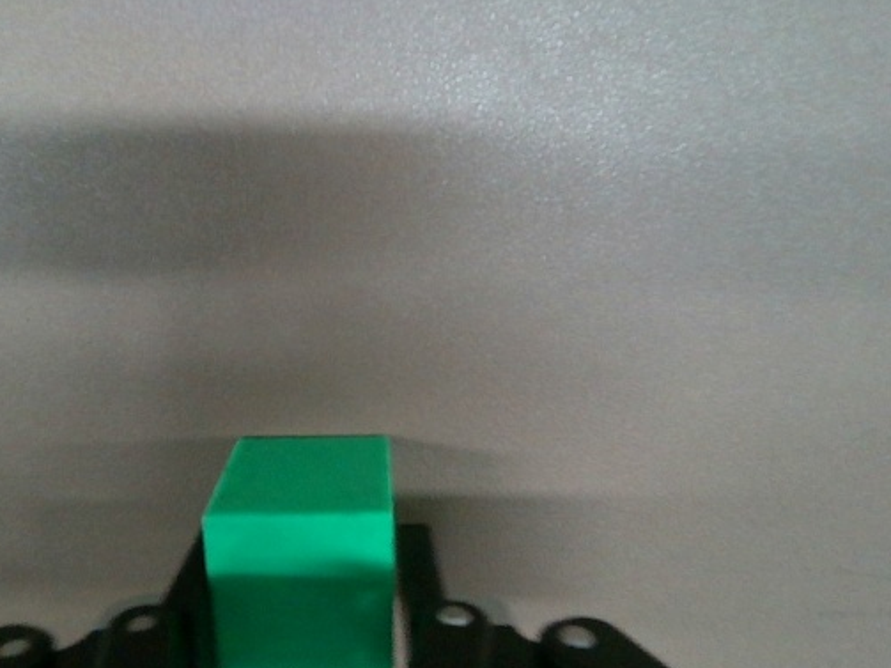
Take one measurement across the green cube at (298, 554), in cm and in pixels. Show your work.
Actual size ≈ 3.4 cm
Opposite edges: (206, 554), (394, 554)
Apparent size = 394 - 206 = 188 px
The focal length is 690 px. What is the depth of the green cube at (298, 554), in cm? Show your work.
Distance from the camera = focal length * actual size / apparent size = 690 * 3.4 / 188 = 12.5 cm
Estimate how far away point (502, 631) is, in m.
0.120
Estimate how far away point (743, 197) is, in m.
0.137
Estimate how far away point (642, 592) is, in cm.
16.0
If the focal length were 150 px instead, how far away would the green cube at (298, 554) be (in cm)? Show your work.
Distance from the camera = focal length * actual size / apparent size = 150 * 3.4 / 188 = 2.7 cm
